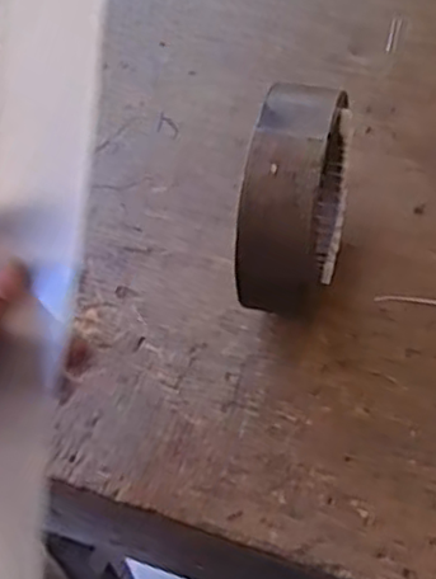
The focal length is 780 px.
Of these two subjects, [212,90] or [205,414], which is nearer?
[205,414]

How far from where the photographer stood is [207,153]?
52.8 centimetres

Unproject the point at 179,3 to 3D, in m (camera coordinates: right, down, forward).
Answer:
(-0.033, -0.239, 0.636)

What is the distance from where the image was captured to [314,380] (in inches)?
16.95

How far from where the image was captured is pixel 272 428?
0.417 m

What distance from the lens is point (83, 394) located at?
44.1cm

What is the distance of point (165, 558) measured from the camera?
1.535 ft

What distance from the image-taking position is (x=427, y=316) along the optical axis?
1.462ft

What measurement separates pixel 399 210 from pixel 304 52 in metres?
0.172

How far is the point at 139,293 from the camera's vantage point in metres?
0.471

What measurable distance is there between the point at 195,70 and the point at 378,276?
9.05 inches

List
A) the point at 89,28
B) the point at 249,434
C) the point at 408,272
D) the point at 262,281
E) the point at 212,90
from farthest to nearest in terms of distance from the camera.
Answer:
1. the point at 212,90
2. the point at 408,272
3. the point at 249,434
4. the point at 262,281
5. the point at 89,28

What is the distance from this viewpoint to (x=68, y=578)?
781 millimetres

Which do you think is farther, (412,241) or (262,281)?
(412,241)

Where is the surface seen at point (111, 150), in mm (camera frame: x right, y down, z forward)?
(-74, -96, 542)

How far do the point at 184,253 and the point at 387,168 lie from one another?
148 millimetres

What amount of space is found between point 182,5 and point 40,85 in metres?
0.336

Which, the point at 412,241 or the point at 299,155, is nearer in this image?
the point at 299,155

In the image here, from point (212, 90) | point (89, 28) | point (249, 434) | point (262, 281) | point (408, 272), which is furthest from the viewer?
point (212, 90)

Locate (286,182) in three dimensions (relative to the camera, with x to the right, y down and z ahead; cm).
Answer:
(3.2, -5.0, 36.0)

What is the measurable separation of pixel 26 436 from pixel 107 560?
553mm

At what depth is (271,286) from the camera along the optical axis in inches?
14.94

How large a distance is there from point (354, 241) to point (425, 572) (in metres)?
0.193
